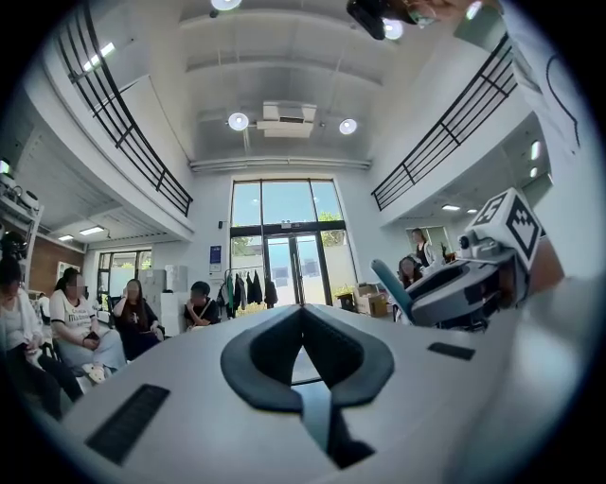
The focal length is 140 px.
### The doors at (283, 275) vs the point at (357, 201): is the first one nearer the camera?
Yes.

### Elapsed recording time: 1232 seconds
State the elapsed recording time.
1232 seconds

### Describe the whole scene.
A fisheye view shows a bright, high-ceilinged room with upper-level railings on both sides and tall glass windows and doors at the far end. Several people are sitting along the left side, and a couple more are on the right near a device with a patterned cube. A dark gripper is in the foreground, and clothes hang on a rack near the entrance.

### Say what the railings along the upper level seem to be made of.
The railings seem to be made of dark painted metal.

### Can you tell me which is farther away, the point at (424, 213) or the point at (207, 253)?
The point at (424, 213).

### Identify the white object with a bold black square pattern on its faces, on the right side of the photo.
It is a cube-shaped marker with black-and-white fiducial patterns printed on it.

